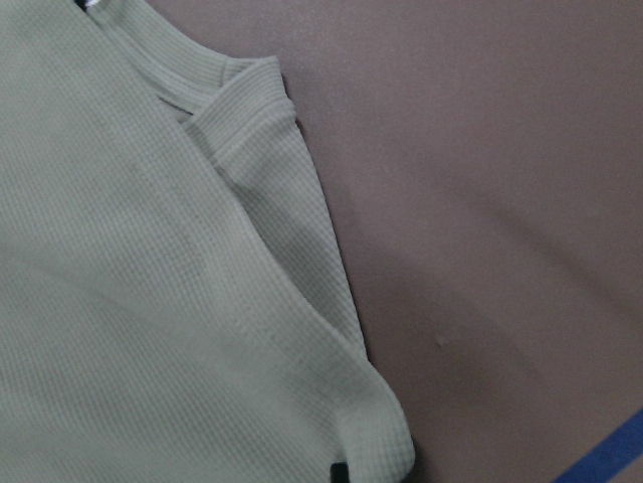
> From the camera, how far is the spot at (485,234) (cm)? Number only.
15.9
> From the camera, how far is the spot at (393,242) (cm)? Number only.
16.4
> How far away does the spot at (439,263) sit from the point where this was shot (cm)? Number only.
16.0
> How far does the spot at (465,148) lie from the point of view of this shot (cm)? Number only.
16.4
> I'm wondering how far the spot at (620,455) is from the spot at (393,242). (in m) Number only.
0.097
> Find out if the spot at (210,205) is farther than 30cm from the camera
no
